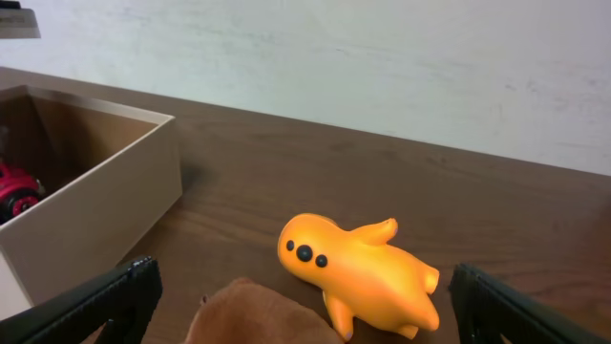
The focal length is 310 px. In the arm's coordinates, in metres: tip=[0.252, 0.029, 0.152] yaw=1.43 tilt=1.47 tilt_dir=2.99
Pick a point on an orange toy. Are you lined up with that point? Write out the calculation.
Orange toy: pixel (374, 280)
Spot straight below the gripper: below the image
Offset right in the image ≈ 0.063 m
Offset up in the image ≈ 0.098 m
Image right, in the arm's axes = (cos(yaw), sin(yaw)) = (cos(1.43), sin(1.43)) = (0.140, 0.990)
Image up, in the arm's axes = (-sin(yaw), cos(yaw)) = (-0.990, 0.140)
Move = offset right × image right + offset up × image up = 0.063 × (0.140, 0.990) + 0.098 × (-0.990, 0.140) = (-0.088, 0.076) m
New position = tip + move = (0.252, 0.029) + (-0.088, 0.076) = (0.164, 0.105) m
Distance to move = √((-0.088)² + 0.076²) = 0.116 m
Lined up (within 0.02 m)? 0.116 ≥ 0.02, so no
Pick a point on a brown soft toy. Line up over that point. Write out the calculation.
Brown soft toy: pixel (246, 315)
Spot straight below the gripper: below the image
Offset right in the image ≈ -0.028 m
Offset up in the image ≈ 0.056 m
Image right, in the arm's axes = (cos(yaw), sin(yaw)) = (cos(1.43), sin(1.43)) = (0.140, 0.990)
Image up, in the arm's axes = (-sin(yaw), cos(yaw)) = (-0.990, 0.140)
Move = offset right × image right + offset up × image up = -0.028 × (0.140, 0.990) + 0.056 × (-0.990, 0.140) = (-0.059, -0.020) m
New position = tip + move = (0.252, 0.029) + (-0.059, -0.020) = (0.193, 0.009) m
Distance to move = √((-0.059)² + (-0.020)²) = 0.062 m
Lined up already (within 0.02 m)? 0.062 ≥ 0.02, so no
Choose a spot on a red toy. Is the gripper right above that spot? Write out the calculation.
Red toy: pixel (22, 190)
Spot straight below the gripper: below the image
Offset right in the image ≈ -0.266 m
Offset up in the image ≈ 0.180 m
Image right, in the arm's axes = (cos(yaw), sin(yaw)) = (cos(1.43), sin(1.43)) = (0.140, 0.990)
Image up, in the arm's axes = (-sin(yaw), cos(yaw)) = (-0.990, 0.140)
Move = offset right × image right + offset up × image up = -0.266 × (0.140, 0.990) + 0.180 × (-0.990, 0.140) = (-0.215, -0.238) m
New position = tip + move = (0.252, 0.029) + (-0.215, -0.238) = (0.037, -0.209) m
Distance to move = √((-0.215)² + (-0.238)²) = 0.321 m
Lined up (within 0.02 m)? 0.321 ≥ 0.02, so no
